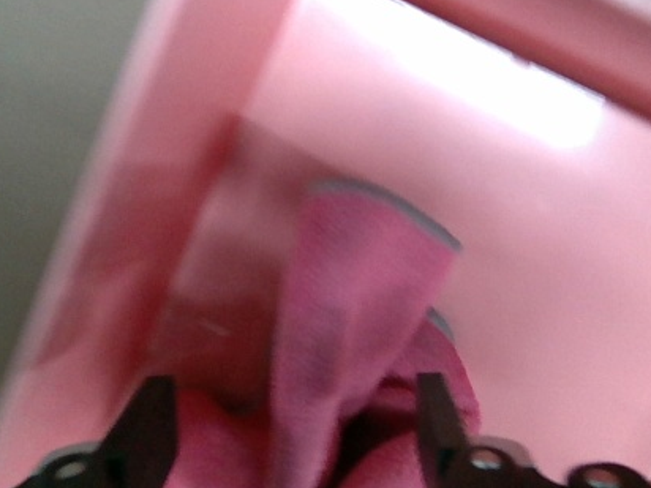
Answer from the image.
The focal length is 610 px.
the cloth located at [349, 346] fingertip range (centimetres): 2.6
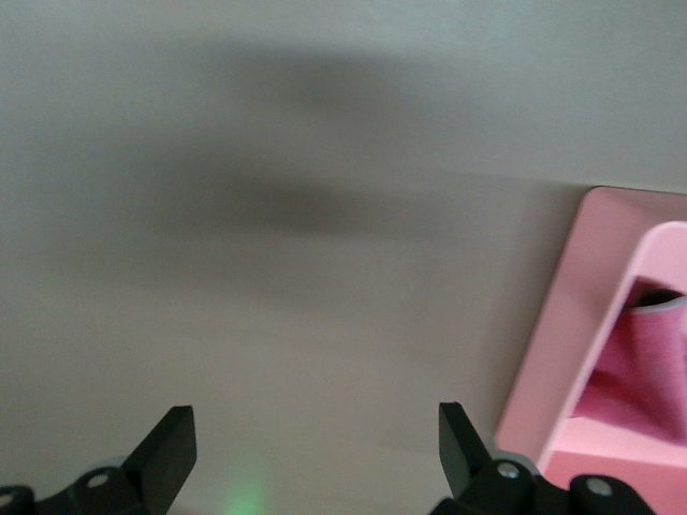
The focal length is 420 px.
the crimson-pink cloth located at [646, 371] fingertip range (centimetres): 29.5
